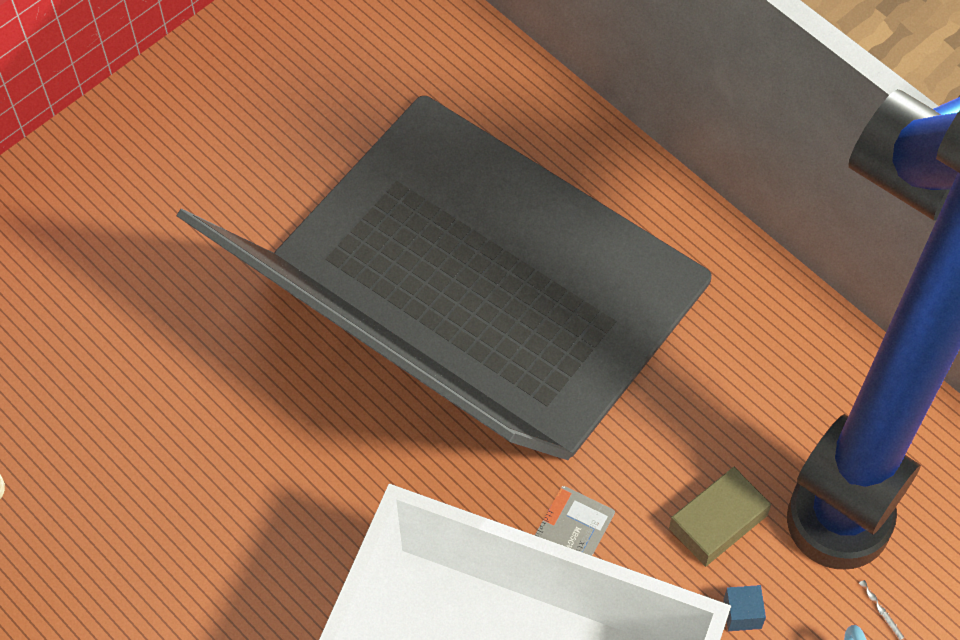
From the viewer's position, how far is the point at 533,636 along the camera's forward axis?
1.64m

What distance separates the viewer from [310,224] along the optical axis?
1830 millimetres

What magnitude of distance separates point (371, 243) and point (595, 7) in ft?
1.02

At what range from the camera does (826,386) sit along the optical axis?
175.5cm

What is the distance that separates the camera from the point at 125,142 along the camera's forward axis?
6.205ft

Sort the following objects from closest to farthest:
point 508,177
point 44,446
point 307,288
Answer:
point 307,288, point 44,446, point 508,177

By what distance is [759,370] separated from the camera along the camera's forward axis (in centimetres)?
176.3

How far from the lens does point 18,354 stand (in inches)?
70.00

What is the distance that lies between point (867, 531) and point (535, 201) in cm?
45.6

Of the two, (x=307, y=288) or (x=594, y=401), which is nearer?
(x=307, y=288)

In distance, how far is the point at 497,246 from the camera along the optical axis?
1.81m

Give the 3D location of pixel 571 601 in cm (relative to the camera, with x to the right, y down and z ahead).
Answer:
(7.9, 24.3, 162.5)

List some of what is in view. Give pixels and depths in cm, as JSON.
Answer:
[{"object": "cube", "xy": [745, 608], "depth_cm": 162.1}, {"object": "laptop", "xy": [484, 278], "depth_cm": 179.9}]

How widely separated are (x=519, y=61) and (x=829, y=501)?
600mm

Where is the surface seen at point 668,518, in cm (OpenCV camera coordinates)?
(16.9, 17.8, 169.3)

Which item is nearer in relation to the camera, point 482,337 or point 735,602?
point 735,602

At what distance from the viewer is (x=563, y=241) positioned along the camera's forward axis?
5.965ft

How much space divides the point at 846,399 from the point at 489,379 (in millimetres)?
332
